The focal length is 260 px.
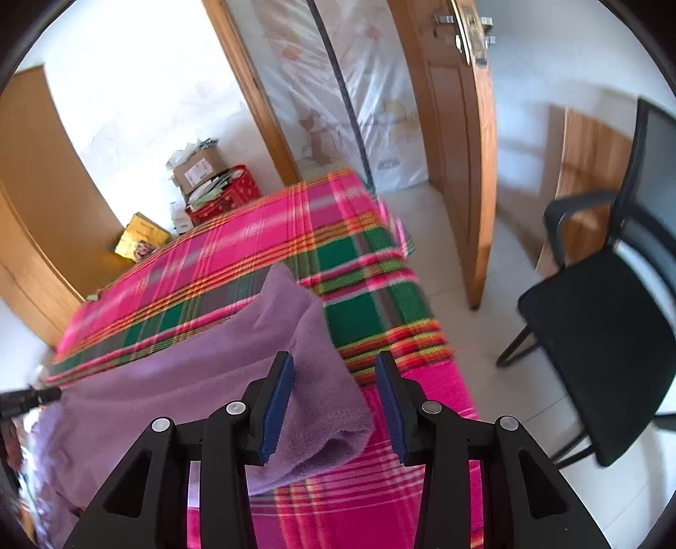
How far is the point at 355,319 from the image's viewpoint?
17.4 cm

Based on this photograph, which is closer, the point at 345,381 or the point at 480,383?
the point at 345,381

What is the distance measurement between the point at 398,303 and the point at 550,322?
0.45 m

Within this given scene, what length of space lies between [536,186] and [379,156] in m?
0.93

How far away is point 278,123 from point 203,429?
1399mm

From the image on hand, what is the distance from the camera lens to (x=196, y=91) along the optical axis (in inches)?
29.30

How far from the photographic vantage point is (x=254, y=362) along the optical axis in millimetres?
155

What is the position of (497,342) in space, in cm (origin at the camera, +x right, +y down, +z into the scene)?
(56.4, 18.3, 78.2)

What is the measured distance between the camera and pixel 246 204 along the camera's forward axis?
1.226 ft

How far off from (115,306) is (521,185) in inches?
55.05

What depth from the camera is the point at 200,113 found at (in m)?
0.82

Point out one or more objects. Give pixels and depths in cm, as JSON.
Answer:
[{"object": "yellow box", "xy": [141, 240], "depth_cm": 103.2}, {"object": "purple fleece cloth", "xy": [236, 376], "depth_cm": 15.0}, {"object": "wooden door", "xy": [456, 139], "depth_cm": 69.1}]

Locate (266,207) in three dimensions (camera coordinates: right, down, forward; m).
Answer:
(-0.100, -0.117, 0.343)

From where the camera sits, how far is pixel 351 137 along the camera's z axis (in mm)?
1299

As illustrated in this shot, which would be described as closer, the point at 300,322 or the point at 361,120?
the point at 300,322

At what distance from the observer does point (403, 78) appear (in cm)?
106.1

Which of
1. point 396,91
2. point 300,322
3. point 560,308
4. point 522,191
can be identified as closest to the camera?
point 300,322

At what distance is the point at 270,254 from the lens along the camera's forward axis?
26.0cm
